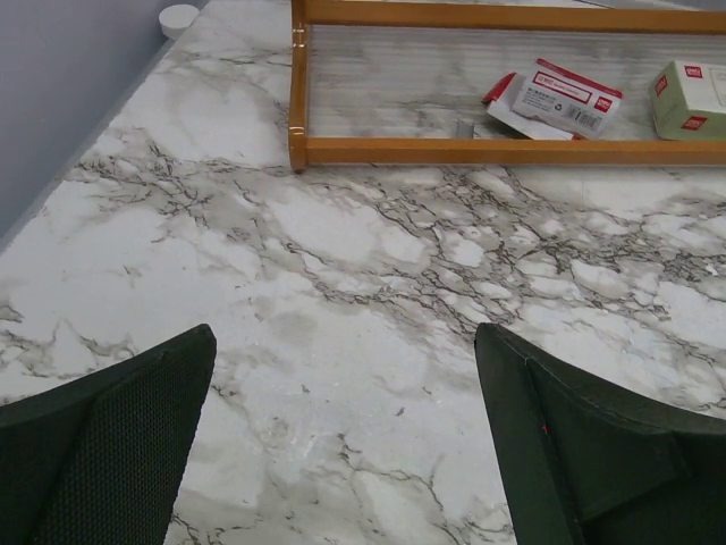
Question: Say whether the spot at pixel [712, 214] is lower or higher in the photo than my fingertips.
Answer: higher

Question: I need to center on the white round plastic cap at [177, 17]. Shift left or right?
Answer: left

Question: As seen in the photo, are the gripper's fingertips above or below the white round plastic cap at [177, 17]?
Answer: below

